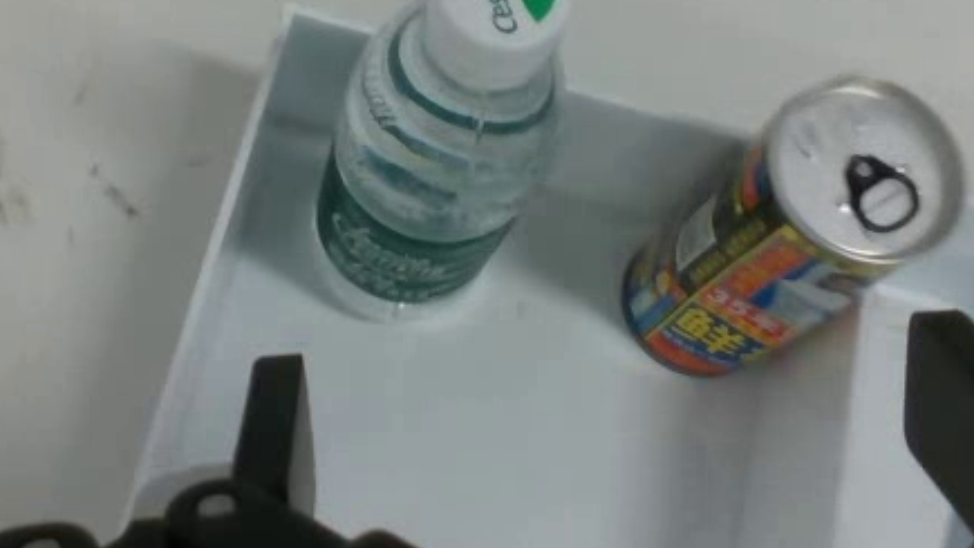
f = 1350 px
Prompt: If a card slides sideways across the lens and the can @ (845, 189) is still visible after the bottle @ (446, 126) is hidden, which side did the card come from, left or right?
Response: Left

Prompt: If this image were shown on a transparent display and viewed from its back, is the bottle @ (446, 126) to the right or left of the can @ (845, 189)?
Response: Right

